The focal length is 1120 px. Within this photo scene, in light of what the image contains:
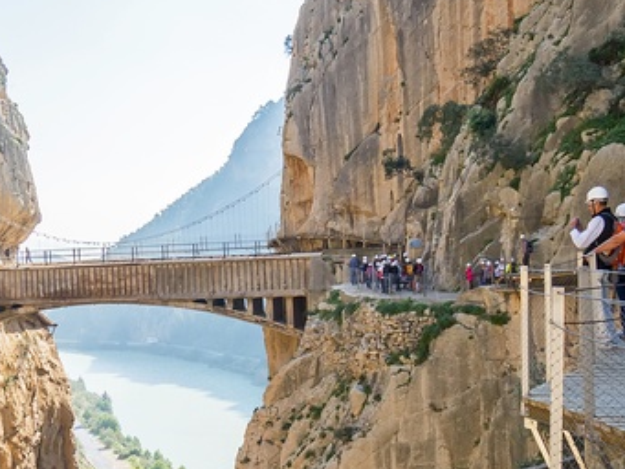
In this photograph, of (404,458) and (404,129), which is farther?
(404,129)

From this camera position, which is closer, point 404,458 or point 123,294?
point 404,458

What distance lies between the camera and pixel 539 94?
931 inches

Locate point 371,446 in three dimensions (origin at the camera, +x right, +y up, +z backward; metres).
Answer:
(1.04, -3.80, -20.22)

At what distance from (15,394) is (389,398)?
24786 millimetres

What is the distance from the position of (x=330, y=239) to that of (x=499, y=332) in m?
19.6

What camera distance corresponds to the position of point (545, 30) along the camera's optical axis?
86.3ft

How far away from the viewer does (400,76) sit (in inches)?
1393

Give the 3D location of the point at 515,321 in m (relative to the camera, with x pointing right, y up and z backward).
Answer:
(3.50, -1.51, -19.69)

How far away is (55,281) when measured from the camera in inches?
1332

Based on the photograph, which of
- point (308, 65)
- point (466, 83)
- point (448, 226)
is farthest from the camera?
point (308, 65)

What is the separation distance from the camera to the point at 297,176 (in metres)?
42.7

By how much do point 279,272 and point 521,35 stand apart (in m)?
9.32

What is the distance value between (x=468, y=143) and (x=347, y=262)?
559cm

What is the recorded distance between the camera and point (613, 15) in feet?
77.6

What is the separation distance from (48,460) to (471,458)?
27.9 metres

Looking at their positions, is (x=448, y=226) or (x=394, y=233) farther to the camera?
(x=394, y=233)

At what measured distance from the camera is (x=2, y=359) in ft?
134

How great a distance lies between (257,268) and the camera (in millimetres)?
31935

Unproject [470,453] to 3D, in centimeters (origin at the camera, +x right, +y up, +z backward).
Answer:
(273, -381, -1974)

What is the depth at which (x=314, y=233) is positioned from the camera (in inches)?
1572

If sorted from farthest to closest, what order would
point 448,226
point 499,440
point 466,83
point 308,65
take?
point 308,65 > point 466,83 > point 448,226 > point 499,440

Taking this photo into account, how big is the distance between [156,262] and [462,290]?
12.9 meters
